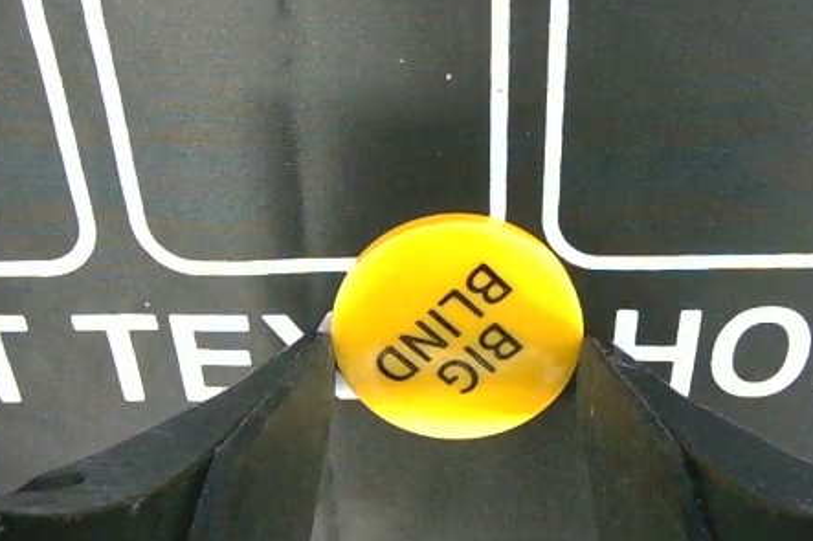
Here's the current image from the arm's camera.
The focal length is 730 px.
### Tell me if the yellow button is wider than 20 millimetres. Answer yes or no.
Yes

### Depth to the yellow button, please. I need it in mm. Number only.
140

